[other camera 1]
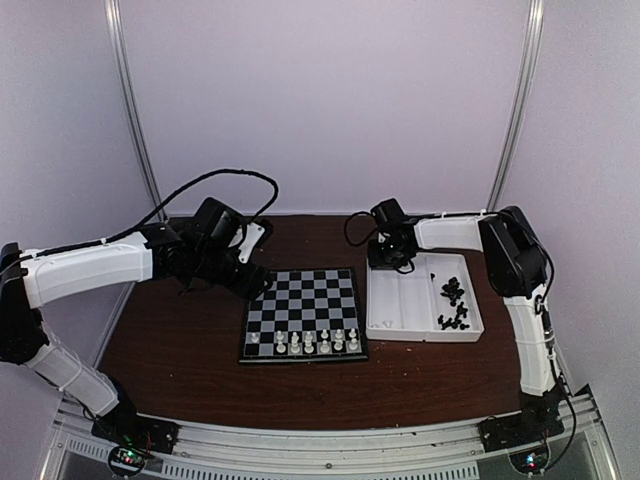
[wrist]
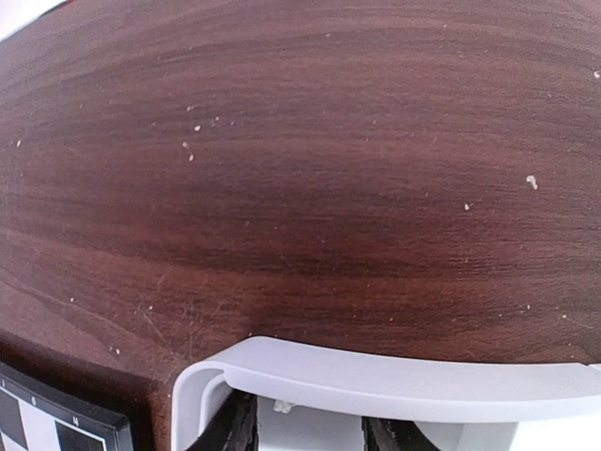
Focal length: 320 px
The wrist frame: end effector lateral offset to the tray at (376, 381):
Right: 16mm
